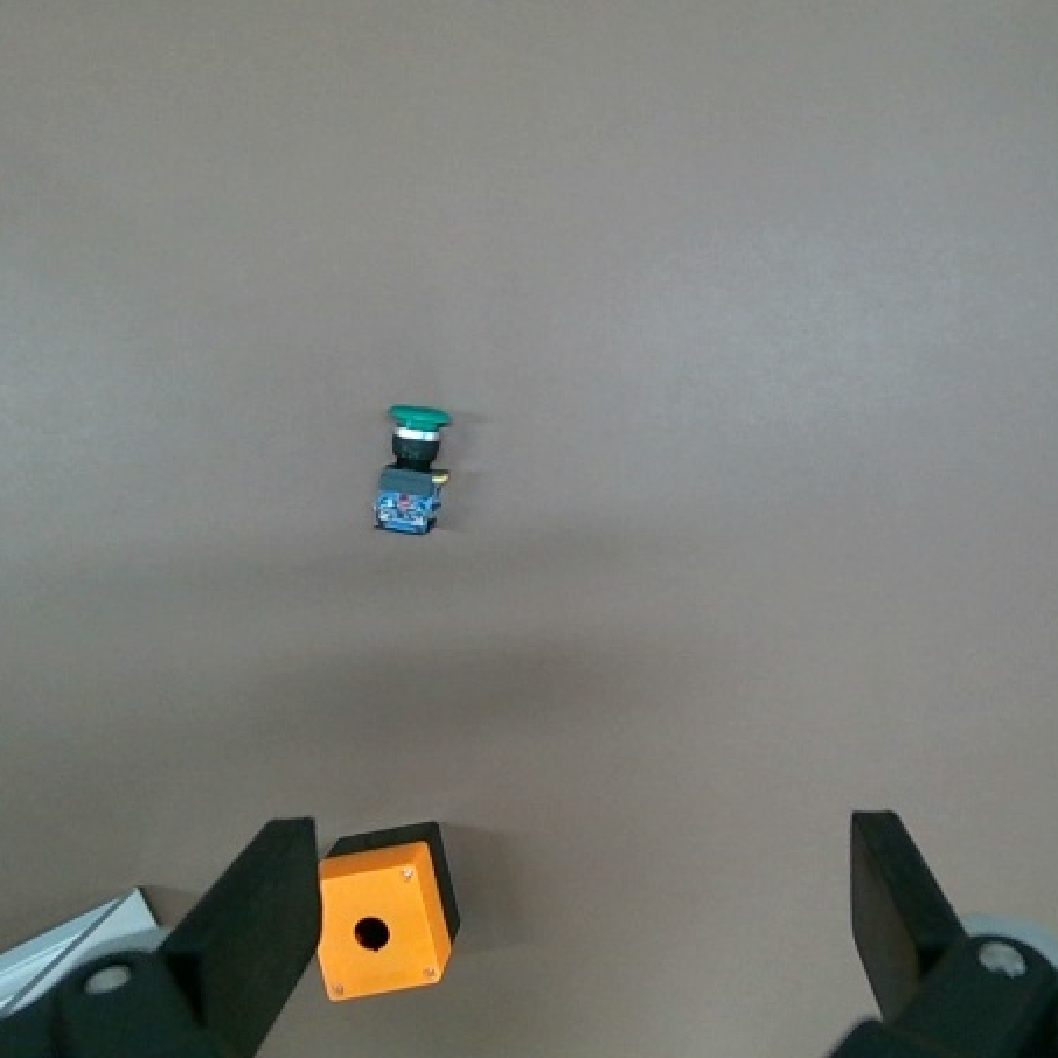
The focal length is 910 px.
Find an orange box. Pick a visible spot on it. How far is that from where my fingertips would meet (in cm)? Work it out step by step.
Where the fingertips would meet: pixel (585, 830), depth ≈ 16.4 cm
Orange box: pixel (384, 916), depth ≈ 55.1 cm
Forward = object depth - fingertip depth = 55.1 - 16.4 = 38.7 cm
Right of the fingertips ≈ -14.9 cm
Down from the fingertips ≈ 19.5 cm
Distance = sqrt(forward^2 + right^2 + down^2) = sqrt(38.7^2 + (-14.9)^2 + 19.5^2) = 45.8 cm
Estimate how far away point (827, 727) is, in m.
0.61
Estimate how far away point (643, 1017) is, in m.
0.63
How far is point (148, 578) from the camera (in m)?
0.60
